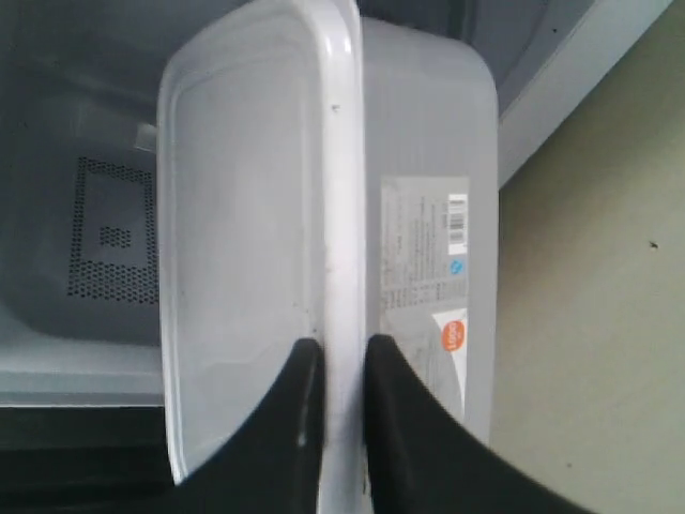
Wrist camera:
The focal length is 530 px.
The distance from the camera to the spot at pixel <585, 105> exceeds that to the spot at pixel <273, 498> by 18.8 centimeters.
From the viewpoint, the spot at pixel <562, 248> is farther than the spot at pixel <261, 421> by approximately 16.4 centimeters.
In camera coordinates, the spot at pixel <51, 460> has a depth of 24.7 centimeters.
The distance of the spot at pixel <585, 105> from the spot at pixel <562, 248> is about 6.9 centimeters.
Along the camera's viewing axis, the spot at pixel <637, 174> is 22.3 centimeters out.
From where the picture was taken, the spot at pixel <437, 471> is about 6.7 centimeters away.
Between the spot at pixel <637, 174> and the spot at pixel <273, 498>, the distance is 21.5 centimeters.
